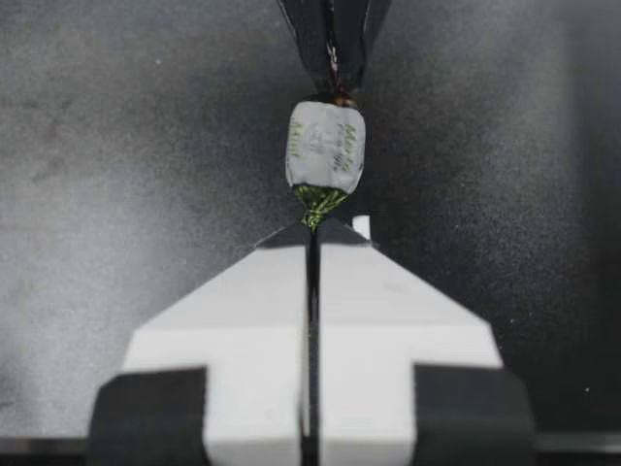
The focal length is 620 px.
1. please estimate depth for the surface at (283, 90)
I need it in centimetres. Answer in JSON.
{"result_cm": 38.3}
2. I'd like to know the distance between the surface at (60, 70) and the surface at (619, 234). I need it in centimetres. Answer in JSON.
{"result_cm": 35.4}
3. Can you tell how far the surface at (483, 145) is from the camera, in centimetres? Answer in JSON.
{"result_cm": 36.5}
